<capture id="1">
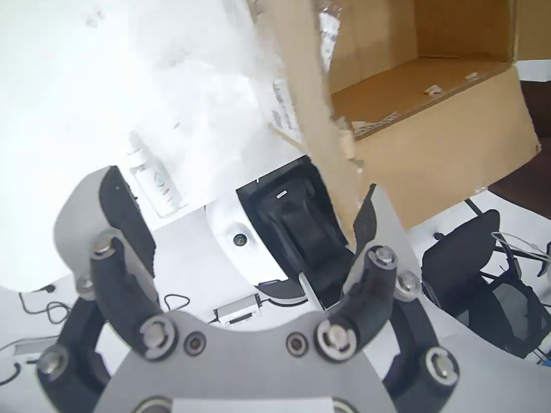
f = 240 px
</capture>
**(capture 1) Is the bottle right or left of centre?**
left

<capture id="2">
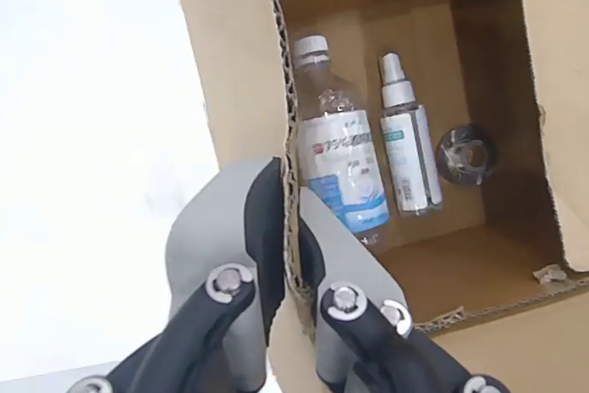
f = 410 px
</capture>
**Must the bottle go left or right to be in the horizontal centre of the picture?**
left

